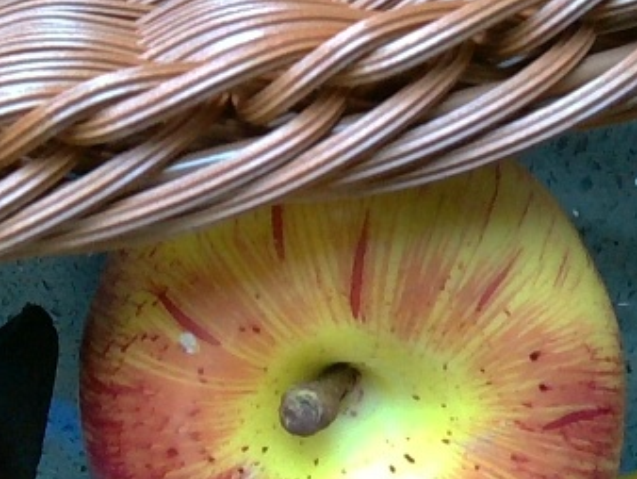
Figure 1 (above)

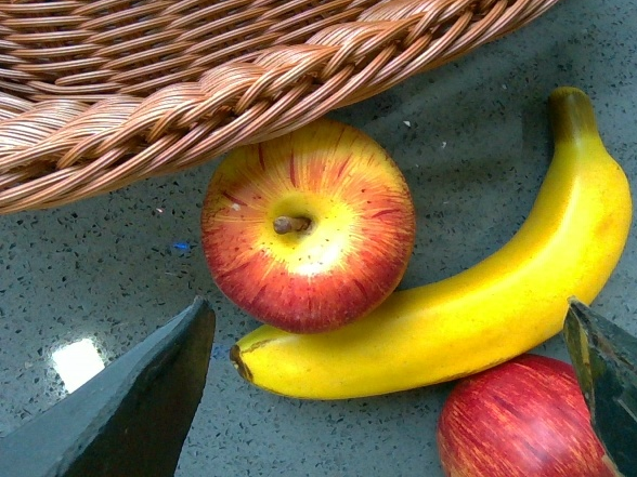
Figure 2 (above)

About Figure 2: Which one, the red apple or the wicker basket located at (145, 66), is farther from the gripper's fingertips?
The wicker basket
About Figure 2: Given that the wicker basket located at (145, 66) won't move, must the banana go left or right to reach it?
Left
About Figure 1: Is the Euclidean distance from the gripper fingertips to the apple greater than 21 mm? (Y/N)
N
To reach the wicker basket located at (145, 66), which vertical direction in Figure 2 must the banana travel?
Up
